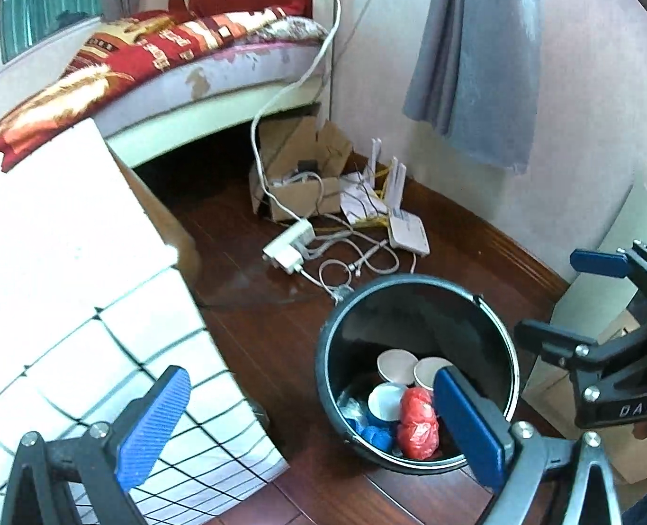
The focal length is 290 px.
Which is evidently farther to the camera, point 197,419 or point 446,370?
point 197,419

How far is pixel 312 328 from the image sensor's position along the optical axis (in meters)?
0.588

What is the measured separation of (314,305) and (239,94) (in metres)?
0.582

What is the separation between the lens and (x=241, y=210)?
0.863 meters

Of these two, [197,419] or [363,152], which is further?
[363,152]

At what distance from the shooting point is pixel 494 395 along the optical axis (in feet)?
0.952

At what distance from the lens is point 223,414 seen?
0.171 metres

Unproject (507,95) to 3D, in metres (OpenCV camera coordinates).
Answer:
(0.345, -0.318, 0.391)

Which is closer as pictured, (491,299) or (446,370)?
(446,370)

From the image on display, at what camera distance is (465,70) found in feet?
1.394

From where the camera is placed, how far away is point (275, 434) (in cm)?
43.3

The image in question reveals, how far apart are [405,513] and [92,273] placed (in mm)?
534

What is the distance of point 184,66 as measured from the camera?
0.492m

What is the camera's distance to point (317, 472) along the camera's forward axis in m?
0.388

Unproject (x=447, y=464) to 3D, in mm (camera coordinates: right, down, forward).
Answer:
(120, 184, 202)

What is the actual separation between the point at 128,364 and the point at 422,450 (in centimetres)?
34.6

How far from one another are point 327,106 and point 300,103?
0.129m

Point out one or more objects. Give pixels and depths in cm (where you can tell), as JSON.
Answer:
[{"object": "black bin", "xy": [482, 312], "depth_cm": 33.1}, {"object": "power strip", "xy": [289, 246], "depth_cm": 67.1}, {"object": "white grid cloth", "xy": [57, 293]}, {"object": "red crumpled bag", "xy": [417, 424], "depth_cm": 31.8}, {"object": "bed", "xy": [151, 57]}, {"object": "cardboard box", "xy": [303, 175], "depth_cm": 75.9}]
